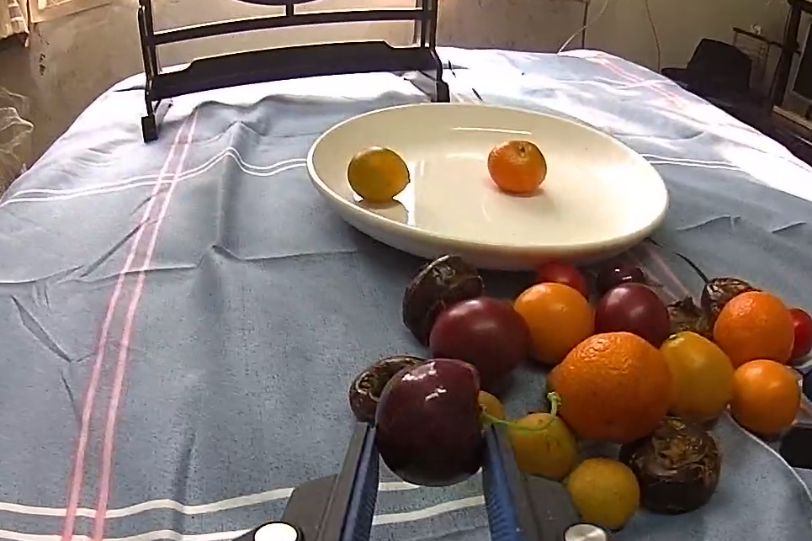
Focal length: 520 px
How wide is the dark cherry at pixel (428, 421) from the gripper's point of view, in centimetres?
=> 2.4 cm wide.
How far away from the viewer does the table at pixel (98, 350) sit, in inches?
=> Maybe 8.9 in.
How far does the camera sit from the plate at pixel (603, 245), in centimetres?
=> Looks like 26.6 cm.
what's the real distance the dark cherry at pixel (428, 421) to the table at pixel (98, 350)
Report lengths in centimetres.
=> They're about 20.6 cm apart.
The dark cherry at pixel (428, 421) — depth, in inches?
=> Roughly 4.3 in.
